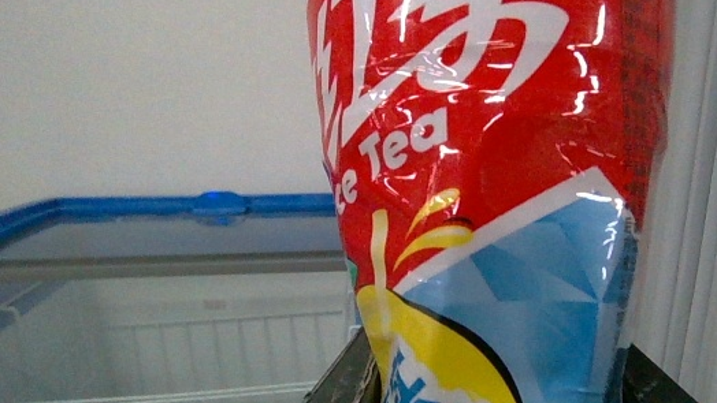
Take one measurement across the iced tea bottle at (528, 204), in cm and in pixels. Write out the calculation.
Real size ≈ 4.2 cm
Endpoints: (335, 204), (646, 204)
Size in pixels = 646 - 335 = 311 px
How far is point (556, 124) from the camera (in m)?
0.067
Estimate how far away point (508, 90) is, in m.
0.067
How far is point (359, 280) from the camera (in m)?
0.076
